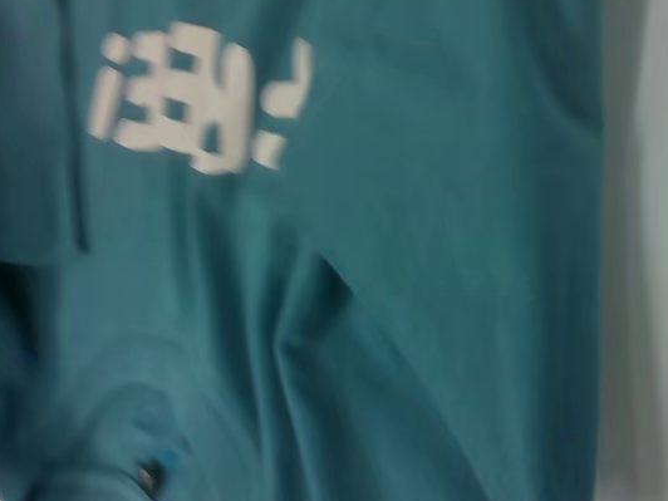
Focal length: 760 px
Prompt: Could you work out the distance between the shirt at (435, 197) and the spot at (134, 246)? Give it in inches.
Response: About 6.9 in, straight-line.

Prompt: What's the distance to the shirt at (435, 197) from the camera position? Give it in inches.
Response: It's about 9.3 in away.

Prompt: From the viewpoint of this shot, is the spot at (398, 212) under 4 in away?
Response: no

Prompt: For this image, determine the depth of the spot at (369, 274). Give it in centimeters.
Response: About 25.1 cm from the camera.

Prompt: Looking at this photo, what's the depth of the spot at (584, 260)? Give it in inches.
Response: Somewhere near 8.3 in.

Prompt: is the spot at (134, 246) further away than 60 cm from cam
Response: no

